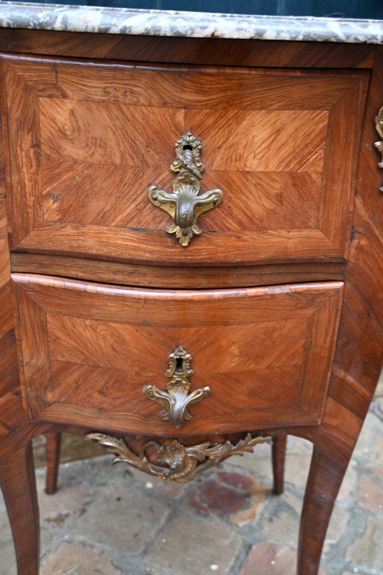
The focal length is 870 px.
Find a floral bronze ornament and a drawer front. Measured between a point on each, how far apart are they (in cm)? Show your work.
Floral bronze ornament: at (176, 455), depth ≈ 102.0 cm
Drawer front: at (139, 343), depth ≈ 95.3 cm
Offset across the image ≈ 14.2 cm
Depth offset = 102.0 - 95.3 = 6.7 cm
Straight-line distance = sqrt(offset across the image^2 + depth offset^2) = sqrt(14.2^2 + 6.7^2) = 15.7 cm
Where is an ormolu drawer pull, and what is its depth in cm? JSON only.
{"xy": [185, 190], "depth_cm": 88.5}
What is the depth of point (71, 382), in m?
0.980
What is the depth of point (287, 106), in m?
0.872
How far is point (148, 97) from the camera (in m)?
0.863
